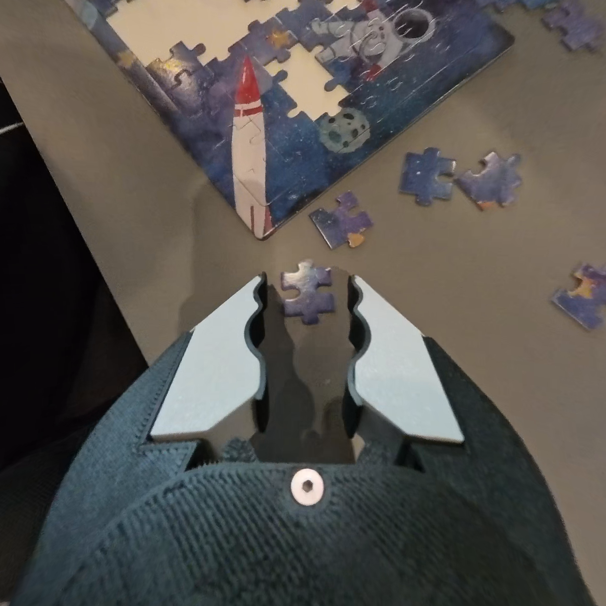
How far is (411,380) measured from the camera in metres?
0.075

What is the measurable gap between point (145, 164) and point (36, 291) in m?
0.121

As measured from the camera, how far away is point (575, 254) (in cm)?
15.4

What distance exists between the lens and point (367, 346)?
0.291ft

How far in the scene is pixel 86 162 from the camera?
18.4 centimetres

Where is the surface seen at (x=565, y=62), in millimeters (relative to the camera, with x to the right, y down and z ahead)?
(172, -156, 170)

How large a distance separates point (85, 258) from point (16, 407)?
120mm

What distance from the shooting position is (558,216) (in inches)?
6.22

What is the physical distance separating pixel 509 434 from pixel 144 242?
0.652ft

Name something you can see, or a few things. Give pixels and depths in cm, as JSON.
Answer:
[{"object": "worktop", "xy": [439, 328], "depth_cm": 15.5}]

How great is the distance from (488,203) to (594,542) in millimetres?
190

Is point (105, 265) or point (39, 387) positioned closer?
point (105, 265)

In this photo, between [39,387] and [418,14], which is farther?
[39,387]

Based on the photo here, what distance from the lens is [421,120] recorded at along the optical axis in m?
0.172

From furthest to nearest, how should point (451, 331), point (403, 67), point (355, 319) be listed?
point (403, 67)
point (451, 331)
point (355, 319)

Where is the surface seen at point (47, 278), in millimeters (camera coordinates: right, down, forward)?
(-186, -17, 201)

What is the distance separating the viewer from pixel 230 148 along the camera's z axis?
0.178m

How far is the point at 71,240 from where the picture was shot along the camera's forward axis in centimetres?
20.9
